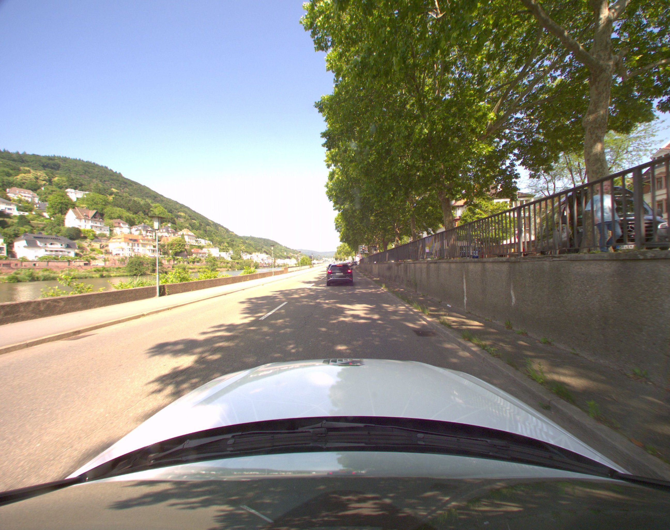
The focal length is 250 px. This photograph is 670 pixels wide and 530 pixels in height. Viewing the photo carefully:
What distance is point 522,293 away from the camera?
471 cm

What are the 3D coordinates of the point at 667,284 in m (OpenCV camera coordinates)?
(3.39, 0.22, 2.59)

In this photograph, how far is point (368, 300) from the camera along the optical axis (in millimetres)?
10530

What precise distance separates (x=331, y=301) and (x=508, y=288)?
246 inches

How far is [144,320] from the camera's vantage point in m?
7.79

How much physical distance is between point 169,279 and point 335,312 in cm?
1359

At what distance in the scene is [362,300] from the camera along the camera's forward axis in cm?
1047

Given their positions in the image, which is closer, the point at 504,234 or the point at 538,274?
the point at 538,274

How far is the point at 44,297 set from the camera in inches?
383

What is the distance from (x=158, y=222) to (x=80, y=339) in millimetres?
9040

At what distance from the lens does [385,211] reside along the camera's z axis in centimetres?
2562

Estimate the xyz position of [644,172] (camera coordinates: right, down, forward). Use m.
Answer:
(3.54, -1.04, 2.91)

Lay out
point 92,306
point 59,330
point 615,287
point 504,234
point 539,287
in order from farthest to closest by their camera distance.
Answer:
1. point 92,306
2. point 59,330
3. point 504,234
4. point 539,287
5. point 615,287

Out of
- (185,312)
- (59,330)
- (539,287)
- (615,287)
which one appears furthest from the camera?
(185,312)

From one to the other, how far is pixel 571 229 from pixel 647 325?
1.61m

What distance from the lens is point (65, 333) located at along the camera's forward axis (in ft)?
20.3

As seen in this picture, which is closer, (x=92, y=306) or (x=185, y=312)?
(x=185, y=312)

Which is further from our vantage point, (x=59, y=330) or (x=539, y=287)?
(x=59, y=330)

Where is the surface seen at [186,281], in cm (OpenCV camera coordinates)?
(-1050, 123, 1715)

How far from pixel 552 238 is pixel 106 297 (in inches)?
579

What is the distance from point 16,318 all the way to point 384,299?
38.9ft

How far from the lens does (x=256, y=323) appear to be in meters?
6.50

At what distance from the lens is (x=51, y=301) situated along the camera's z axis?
8.42 m
